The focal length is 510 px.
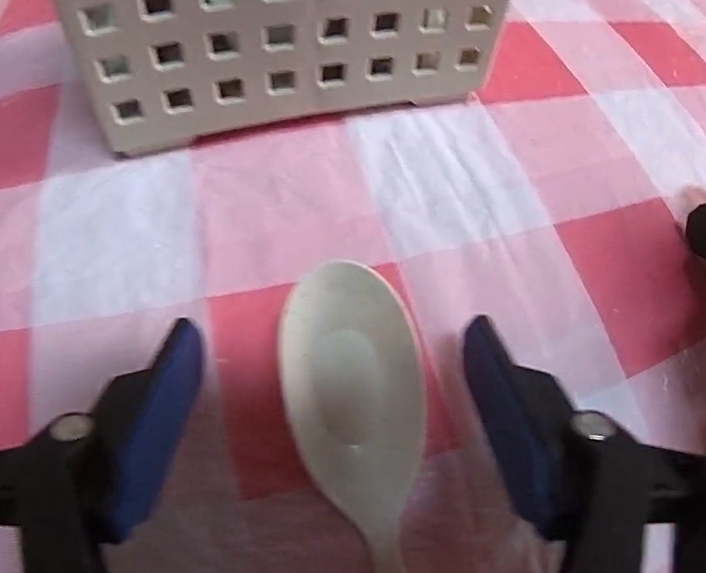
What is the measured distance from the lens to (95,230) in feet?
0.491

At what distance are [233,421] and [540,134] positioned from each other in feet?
0.496

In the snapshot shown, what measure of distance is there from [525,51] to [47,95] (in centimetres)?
21.9

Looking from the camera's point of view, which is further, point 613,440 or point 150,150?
point 150,150

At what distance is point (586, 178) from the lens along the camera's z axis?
0.175 m

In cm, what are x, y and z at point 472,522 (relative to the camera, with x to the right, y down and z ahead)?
(3.0, 6.1, 11.8)

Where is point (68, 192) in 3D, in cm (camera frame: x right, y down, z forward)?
(-10.0, -3.0, 15.6)

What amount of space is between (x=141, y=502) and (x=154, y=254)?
0.295ft

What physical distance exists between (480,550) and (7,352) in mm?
143

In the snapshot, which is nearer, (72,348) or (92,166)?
(72,348)

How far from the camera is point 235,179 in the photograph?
0.534 feet

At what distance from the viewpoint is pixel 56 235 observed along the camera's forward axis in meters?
0.148

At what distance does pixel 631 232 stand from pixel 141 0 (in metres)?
0.176

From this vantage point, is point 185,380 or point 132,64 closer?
point 185,380

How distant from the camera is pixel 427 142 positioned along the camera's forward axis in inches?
6.94

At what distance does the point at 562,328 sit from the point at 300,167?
0.100 meters

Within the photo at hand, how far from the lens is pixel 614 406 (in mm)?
134

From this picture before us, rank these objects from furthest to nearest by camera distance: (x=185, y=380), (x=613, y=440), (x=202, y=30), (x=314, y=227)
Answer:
1. (x=314, y=227)
2. (x=202, y=30)
3. (x=185, y=380)
4. (x=613, y=440)

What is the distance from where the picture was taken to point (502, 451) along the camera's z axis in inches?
3.72

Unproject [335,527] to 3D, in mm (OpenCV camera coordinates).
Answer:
(-4, 60, 116)

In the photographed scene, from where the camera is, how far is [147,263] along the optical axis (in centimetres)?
14.6

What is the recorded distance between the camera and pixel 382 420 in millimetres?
120

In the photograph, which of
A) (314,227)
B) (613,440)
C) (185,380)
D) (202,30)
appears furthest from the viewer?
(314,227)
